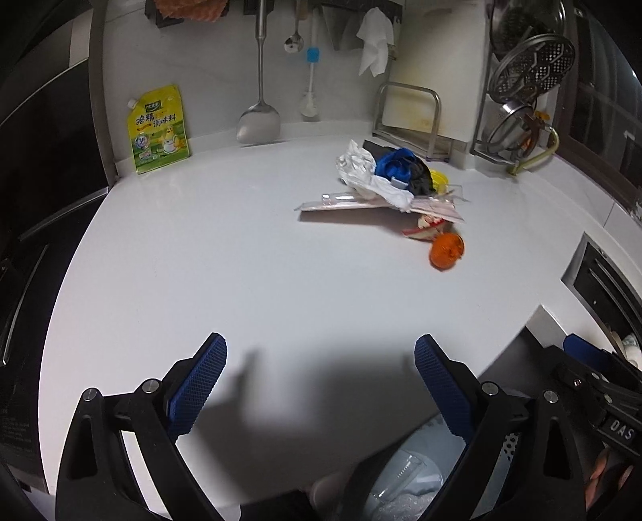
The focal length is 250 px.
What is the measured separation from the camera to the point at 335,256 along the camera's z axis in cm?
21.8

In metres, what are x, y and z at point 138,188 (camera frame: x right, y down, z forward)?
(-0.327, -0.143, 0.334)

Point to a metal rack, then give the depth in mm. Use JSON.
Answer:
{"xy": [409, 116], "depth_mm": 480}

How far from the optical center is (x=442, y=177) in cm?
36.1

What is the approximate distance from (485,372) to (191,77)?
64.5 cm

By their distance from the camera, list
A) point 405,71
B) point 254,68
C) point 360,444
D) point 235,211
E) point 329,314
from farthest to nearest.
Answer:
point 405,71, point 254,68, point 235,211, point 329,314, point 360,444

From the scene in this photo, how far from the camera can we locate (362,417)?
11.9cm

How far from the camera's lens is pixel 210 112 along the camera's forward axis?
0.416 meters

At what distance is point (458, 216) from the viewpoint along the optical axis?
242mm

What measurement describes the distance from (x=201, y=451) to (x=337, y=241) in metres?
0.205

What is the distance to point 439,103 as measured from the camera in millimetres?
383

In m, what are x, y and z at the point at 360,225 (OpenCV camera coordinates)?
(0.042, -0.045, 0.258)

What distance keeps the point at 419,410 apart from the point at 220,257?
7.79 inches

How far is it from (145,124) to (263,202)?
14.39 inches

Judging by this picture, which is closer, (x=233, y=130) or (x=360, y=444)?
(x=360, y=444)

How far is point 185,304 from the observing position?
0.168m

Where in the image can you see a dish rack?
(479,114)

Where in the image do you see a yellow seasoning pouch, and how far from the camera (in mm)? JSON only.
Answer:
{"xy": [159, 130], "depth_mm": 367}

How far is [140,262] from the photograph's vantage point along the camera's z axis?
19.8 cm

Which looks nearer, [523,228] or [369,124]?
[523,228]

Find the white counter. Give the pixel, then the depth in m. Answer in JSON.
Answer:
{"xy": [240, 260], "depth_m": 0.208}
